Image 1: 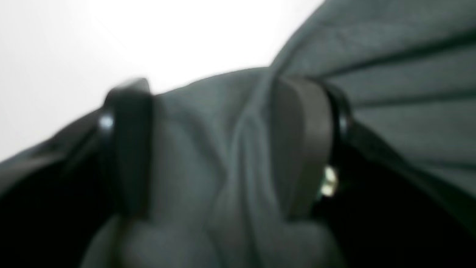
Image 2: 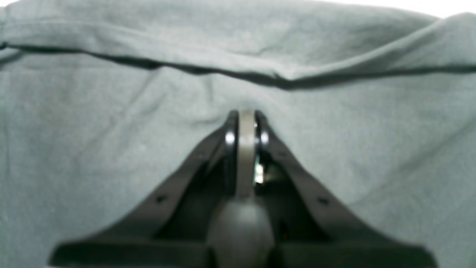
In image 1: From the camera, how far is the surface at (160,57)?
11.4 cm.
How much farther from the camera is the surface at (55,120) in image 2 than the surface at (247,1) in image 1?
2.2 cm.
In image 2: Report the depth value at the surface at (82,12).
12.6 cm.
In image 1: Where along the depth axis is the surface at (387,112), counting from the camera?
12.0 cm.
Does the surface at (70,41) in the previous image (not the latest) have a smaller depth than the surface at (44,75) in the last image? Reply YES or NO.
YES.
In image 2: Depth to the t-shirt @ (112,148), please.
13.2 cm.
